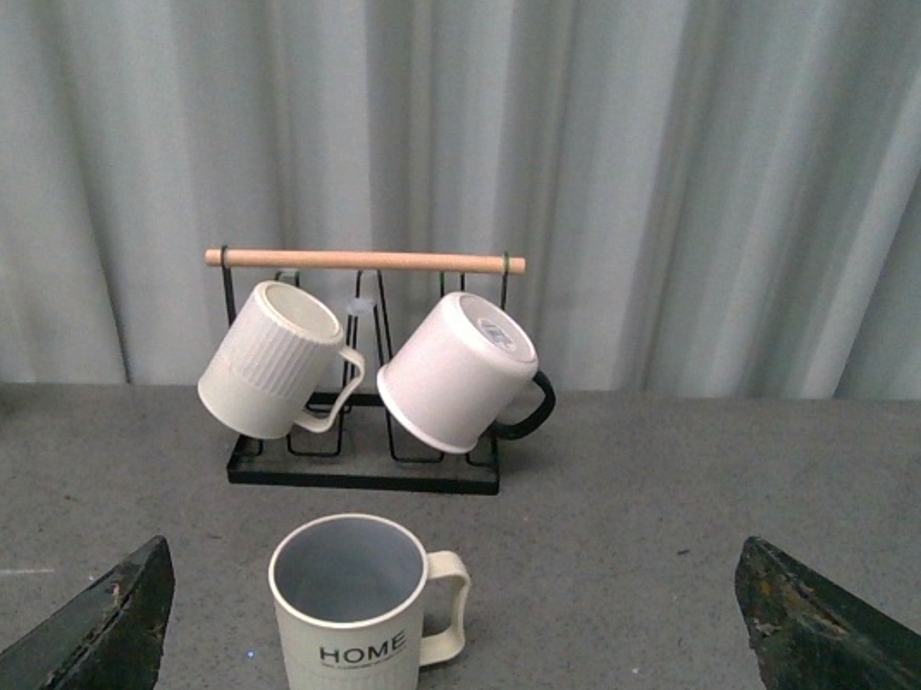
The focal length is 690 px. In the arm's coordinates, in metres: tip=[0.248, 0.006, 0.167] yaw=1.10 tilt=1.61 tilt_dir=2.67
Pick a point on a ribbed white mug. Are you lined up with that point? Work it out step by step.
Ribbed white mug: pixel (276, 363)
Going straight down, the gripper lands: below the picture
Gap right in the picture ≈ -0.090 m
Gap up in the picture ≈ 0.371 m
Picture right, in the arm's axes = (cos(yaw), sin(yaw)) = (cos(1.10), sin(1.10)) = (0.454, 0.891)
Picture up, in the arm's axes = (-sin(yaw), cos(yaw)) = (-0.891, 0.454)
Move = gap right × picture right + gap up × picture up = -0.090 × (0.454, 0.891) + 0.371 × (-0.891, 0.454) = (-0.371, 0.088) m
Goal = tip + move = (0.248, 0.006) + (-0.371, 0.088) = (-0.123, 0.094) m
Distance to move = √((-0.371)² + 0.088²) = 0.381 m
Lined up (within 0.02 m)? 0.381 ≥ 0.02, so no
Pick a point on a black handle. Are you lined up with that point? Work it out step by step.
Black handle: pixel (531, 418)
Going straight down, the gripper lands: below the picture
Gap right in the picture ≈ 0.100 m
Gap up in the picture ≈ 0.388 m
Picture right, in the arm's axes = (cos(yaw), sin(yaw)) = (cos(1.10), sin(1.10)) = (0.454, 0.891)
Picture up, in the arm's axes = (-sin(yaw), cos(yaw)) = (-0.891, 0.454)
Move = gap right × picture right + gap up × picture up = 0.100 × (0.454, 0.891) + 0.388 × (-0.891, 0.454) = (-0.300, 0.265) m
Goal = tip + move = (0.248, 0.006) + (-0.300, 0.265) = (-0.052, 0.271) m
Distance to move = √((-0.300)² + 0.265²) = 0.400 m
Lined up (within 0.02 m)? 0.400 ≥ 0.02, so no
